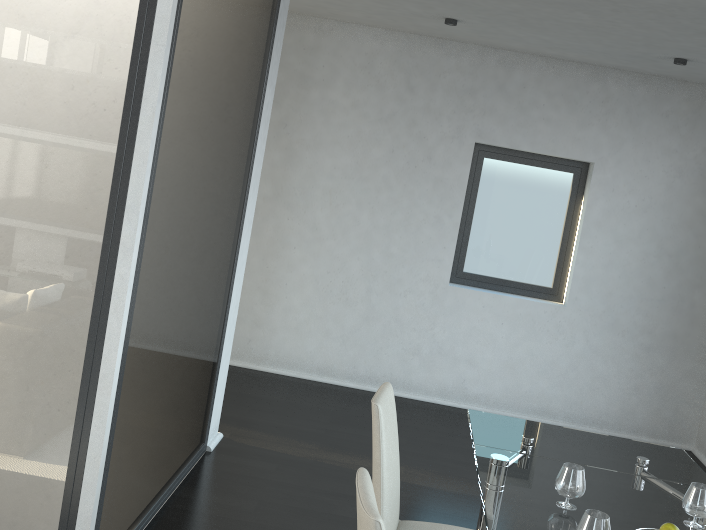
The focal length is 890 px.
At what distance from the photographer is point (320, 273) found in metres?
6.76

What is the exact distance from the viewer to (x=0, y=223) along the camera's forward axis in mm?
3037

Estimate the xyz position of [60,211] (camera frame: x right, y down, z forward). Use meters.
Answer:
(-0.98, -0.18, 3.02)

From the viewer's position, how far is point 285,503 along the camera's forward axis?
14.4 feet

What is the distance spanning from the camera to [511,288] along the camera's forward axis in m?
6.85

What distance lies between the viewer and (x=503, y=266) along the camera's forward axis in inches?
270

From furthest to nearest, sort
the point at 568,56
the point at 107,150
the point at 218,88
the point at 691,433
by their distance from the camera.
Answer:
the point at 691,433 > the point at 568,56 > the point at 218,88 > the point at 107,150

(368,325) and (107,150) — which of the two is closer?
(107,150)

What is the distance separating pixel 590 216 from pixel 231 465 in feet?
10.9

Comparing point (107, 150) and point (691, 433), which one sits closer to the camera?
point (107, 150)

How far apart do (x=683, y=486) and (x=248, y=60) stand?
8.67ft

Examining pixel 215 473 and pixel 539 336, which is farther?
pixel 539 336

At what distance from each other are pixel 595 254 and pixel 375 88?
206cm

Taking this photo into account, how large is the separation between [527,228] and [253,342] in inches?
89.9

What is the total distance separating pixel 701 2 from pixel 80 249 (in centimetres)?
293

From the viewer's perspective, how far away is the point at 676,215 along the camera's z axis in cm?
649

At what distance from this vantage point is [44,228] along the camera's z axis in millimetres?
3026

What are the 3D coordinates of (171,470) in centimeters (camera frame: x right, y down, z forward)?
(-84, 96, 421)

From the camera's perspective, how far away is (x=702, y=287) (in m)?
6.53

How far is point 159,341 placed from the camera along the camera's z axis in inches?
140

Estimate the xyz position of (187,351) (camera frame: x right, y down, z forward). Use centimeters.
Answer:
(-75, 39, 407)

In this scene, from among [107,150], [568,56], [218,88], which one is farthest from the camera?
[568,56]

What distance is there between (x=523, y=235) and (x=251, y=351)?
2277mm
